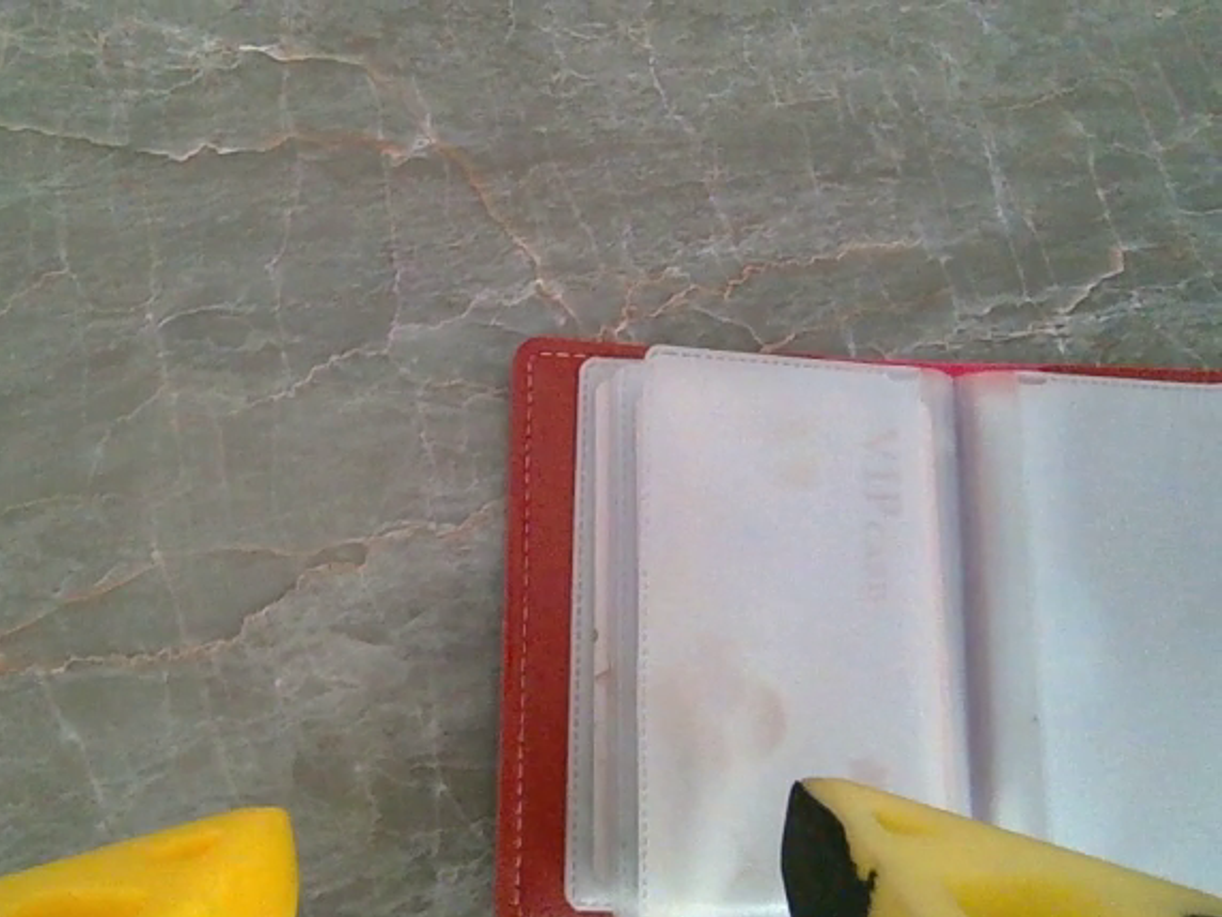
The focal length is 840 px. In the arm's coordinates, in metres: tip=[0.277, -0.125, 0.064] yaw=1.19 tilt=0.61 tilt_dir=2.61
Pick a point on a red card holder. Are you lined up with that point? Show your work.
Red card holder: at (535, 913)
Where the gripper would land, going straight down: (512, 762)
Error right in the picture ≈ 0.003 m
Error up in the picture ≈ -0.025 m
Picture right, in the arm's axes = (cos(yaw), sin(yaw)) = (cos(1.19), sin(1.19)) = (0.372, 0.928)
Picture up, in the arm's axes = (-sin(yaw), cos(yaw)) = (-0.928, 0.372)
Move = error right × picture right + error up × picture up = 0.003 × (0.372, 0.928) + (-0.025) × (-0.928, 0.372) = (0.024, -0.007) m
New position = tip + move = (0.277, -0.125) + (0.024, -0.007) = (0.301, -0.132) m
Distance to move = √(0.024² + (-0.007)²) = 0.025 m
Lined up (within 0.02 m)? 0.025 ≥ 0.02, so no
